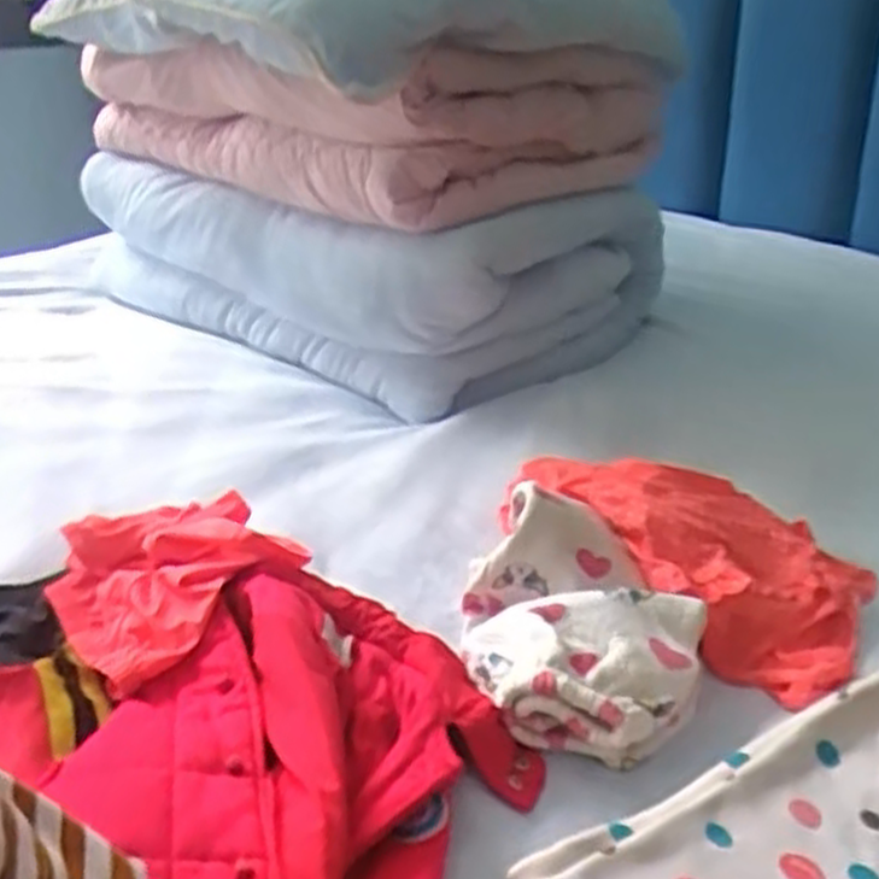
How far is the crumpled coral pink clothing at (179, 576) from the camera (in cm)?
81.3
